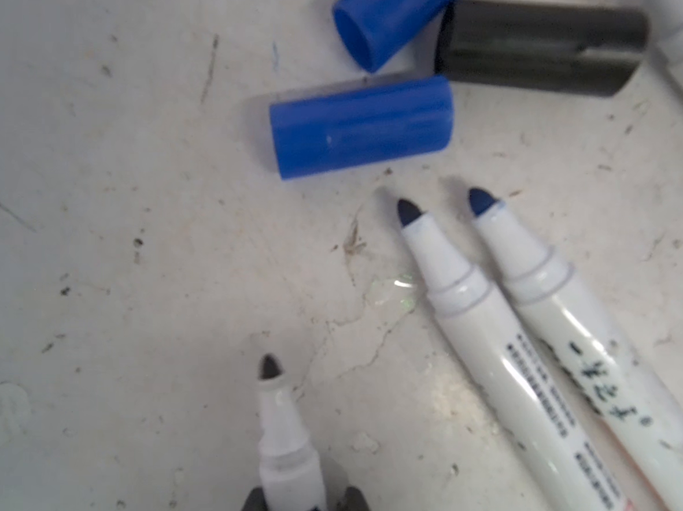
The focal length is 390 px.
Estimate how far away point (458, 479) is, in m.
0.095
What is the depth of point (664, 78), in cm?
8.0
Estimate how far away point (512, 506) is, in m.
0.095
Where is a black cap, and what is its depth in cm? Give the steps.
Pixel: (568, 48)
Edges: (437, 42), (644, 53)
Apparent size = √((644 − 437)² + (53 − 42)²) = 207 px
Physical size ≈ 3.6 cm
Depth = focal length × physical size / apparent size = 390 × 3.6 / 207 = 6.8 cm
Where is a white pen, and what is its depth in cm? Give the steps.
Pixel: (479, 323)
Edges: (514, 444), (570, 410)
Apparent size = √((570 − 514)² + (444 − 410)²) = 66 px
Physical size ≈ 1.3 cm
Depth = focal length × physical size / apparent size = 390 × 1.3 / 66 = 7.7 cm
